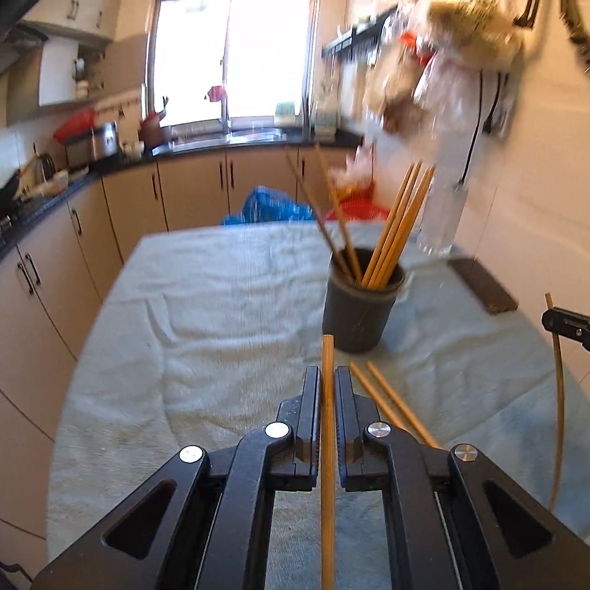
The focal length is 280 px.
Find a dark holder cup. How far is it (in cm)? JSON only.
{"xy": [356, 314], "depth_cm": 28.9}
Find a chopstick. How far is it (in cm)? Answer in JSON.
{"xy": [351, 254], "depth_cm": 31.3}
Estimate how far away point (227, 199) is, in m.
1.33
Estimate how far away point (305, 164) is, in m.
1.33
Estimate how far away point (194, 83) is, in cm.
129.9
